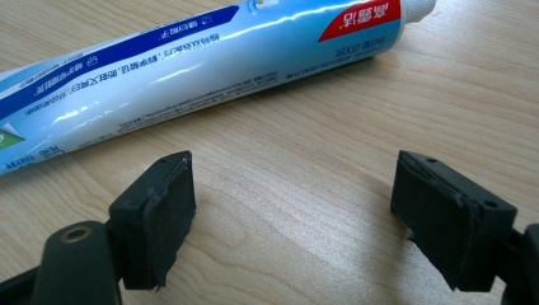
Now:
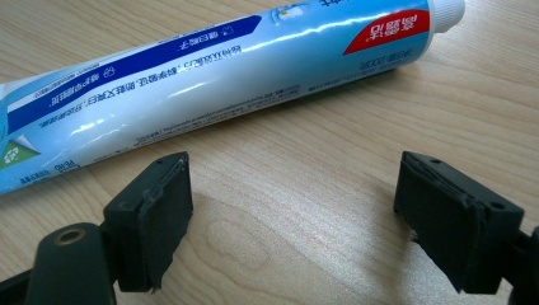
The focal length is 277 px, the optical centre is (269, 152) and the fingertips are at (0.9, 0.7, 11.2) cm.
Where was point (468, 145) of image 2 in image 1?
[440, 128]
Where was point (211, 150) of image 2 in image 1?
[194, 136]
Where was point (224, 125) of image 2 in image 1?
[205, 112]
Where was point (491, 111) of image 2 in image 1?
[464, 96]
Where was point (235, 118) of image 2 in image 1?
[217, 106]
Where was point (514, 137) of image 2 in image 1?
[484, 120]
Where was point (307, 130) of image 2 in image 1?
[286, 116]
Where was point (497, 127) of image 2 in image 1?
[469, 111]
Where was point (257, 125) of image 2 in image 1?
[238, 112]
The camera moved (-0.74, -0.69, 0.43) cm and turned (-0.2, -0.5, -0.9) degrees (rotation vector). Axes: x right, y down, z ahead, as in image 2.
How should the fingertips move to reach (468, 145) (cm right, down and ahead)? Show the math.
Match in image 1: (440, 128)
Lens distortion: small
Corrected for the turn = (440, 128) rotated by (0.2, 0.5, 0.9) degrees = (444, 130)
Disparity in x = 444 - 468 = -24 px
Pixels from centre = 444 - 269 = 175 px
Depth = (focal length · move right - pixels from centre · move ahead) / disparity = (277 · (-0.74) - 175 · 0.43) / (-24) = (-204.98 - 75.25) / (-24) = -280.23 / (-24) = 11.7 cm
Right of the camera = (x - centre x) · depth / focal length = (468 - 269) · 11.7 / 277 = 8.4 cm
Down from the camera = (y - centre y) · depth / focal length = (145 - 152) · 11.7 / 277 = -0.3 cm
Offset = (right, down, depth) - fingertips = (8.4, -0.3, 11.7) - (0.9, 0.7, 11.2) = (7.5, -1.0, 0.5) cm
Would closing now pinch that exact spot? no
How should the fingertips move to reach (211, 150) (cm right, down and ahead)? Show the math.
Match in image 1: (194, 136)
Lens distortion: small
Corrected for the turn = (194, 136) rotated by (0.2, 0.5, 0.9) degrees = (197, 134)
Disparity in y = 134 - 150 = -16 px
Pixels from centre = 134 - 152 = -18 px
Depth = (focal length · move down - pixels from centre · move ahead) / disparity = (277 · (-0.69) - (-18) · 0.43) / (-16) = (-191.13 - (-7.74)) / (-16) = -183.39 / (-16) = 11.5 cm
Right of the camera = (x - centre x) · depth / focal length = (211 - 269) · 11.5 / 277 = -2.4 cm
Down from the camera = (y - centre y) · depth / focal length = (150 - 152) · 11.5 / 277 = -0.1 cm
Offset = (right, down, depth) - fingertips = (-2.4, -0.1, 11.5) - (0.9, 0.7, 11.2) = (-3.3, -0.8, 0.3) cm
Would closing now pinch that exact spot? maybe
